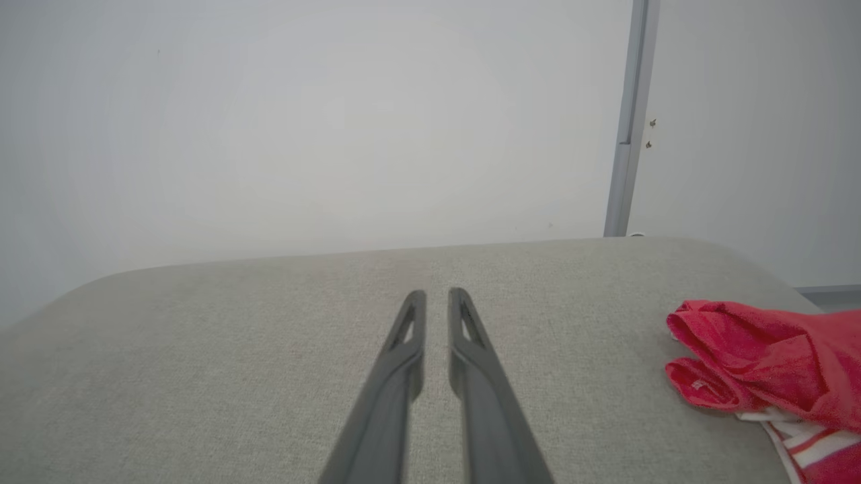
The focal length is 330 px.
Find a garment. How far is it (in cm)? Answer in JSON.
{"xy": [778, 360], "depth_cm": 18.7}
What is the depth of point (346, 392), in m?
0.268
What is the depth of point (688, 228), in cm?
68.1
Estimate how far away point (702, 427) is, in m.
0.212
